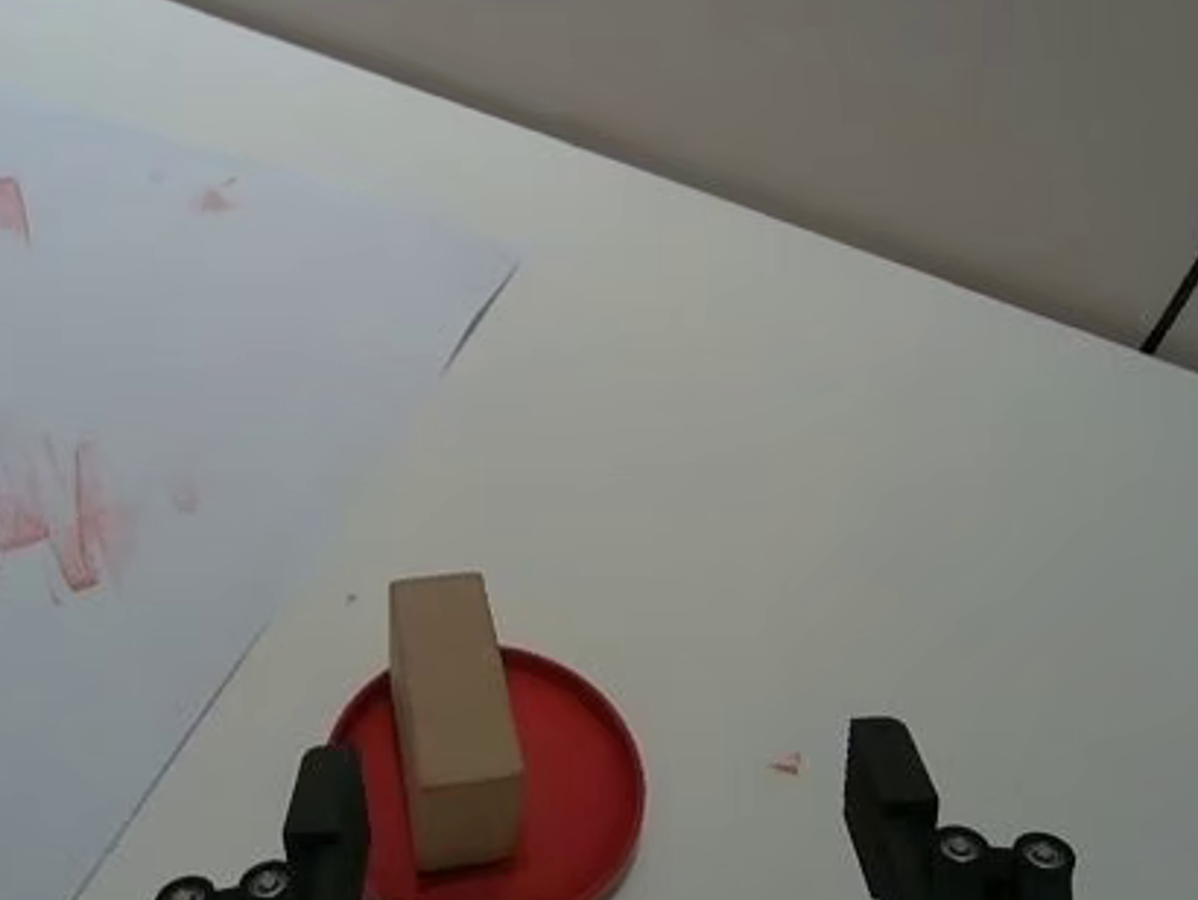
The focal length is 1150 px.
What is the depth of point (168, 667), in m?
0.249
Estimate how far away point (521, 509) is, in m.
0.293
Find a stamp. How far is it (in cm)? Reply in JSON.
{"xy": [454, 717], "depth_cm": 20.4}
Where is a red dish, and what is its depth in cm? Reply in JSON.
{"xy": [577, 802], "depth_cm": 23.6}
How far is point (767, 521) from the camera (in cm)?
30.5
